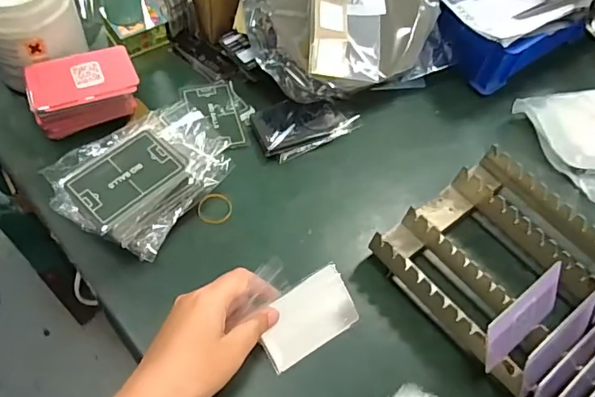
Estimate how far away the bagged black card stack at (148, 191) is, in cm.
43.3
